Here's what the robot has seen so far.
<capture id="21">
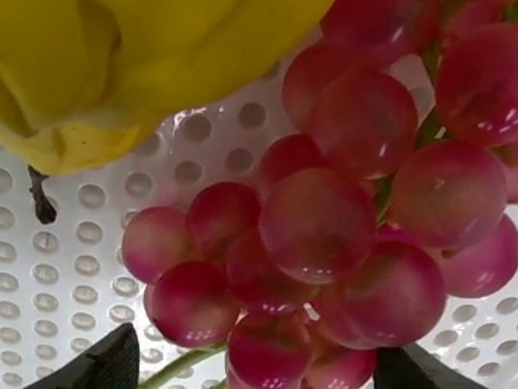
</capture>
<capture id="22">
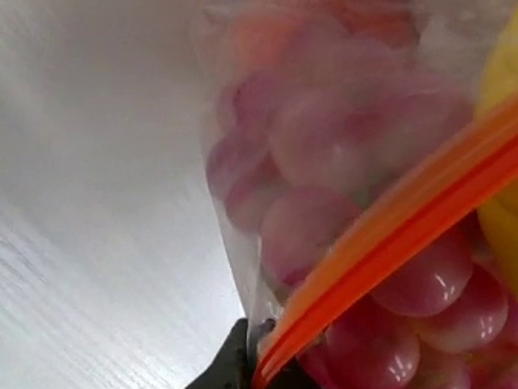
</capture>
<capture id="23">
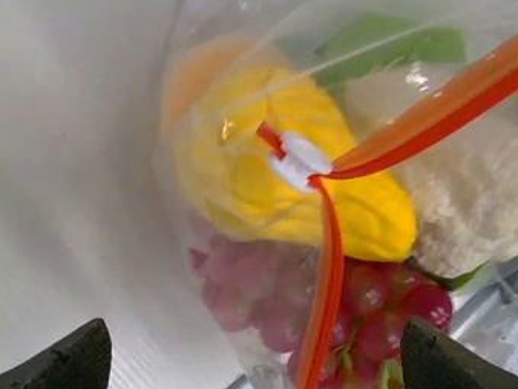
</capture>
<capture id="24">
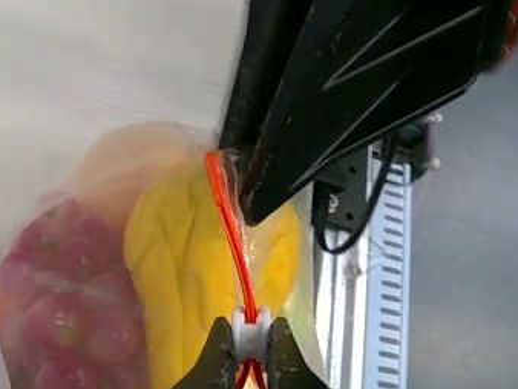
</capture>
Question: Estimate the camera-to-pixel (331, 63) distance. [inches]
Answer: 5.4 inches

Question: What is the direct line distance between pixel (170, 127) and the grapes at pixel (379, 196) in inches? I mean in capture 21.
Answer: 2.2 inches

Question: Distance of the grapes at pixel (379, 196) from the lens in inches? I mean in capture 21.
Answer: 3.5 inches

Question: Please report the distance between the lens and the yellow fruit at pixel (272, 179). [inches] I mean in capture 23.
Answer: 7.5 inches

